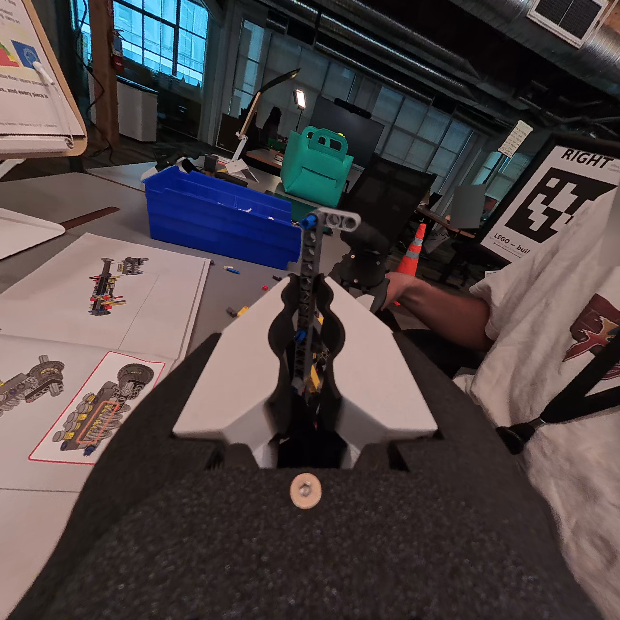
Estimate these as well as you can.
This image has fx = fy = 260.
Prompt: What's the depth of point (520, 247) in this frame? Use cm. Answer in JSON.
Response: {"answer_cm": 68.0}

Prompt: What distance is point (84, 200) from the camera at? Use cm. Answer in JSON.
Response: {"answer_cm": 53.0}

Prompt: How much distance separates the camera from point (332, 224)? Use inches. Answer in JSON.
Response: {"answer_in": 5.0}

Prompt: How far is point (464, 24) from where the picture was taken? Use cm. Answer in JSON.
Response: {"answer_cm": 375.6}

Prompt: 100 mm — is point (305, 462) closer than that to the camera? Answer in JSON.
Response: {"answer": false}

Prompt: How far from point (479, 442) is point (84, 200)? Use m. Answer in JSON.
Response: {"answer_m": 0.732}

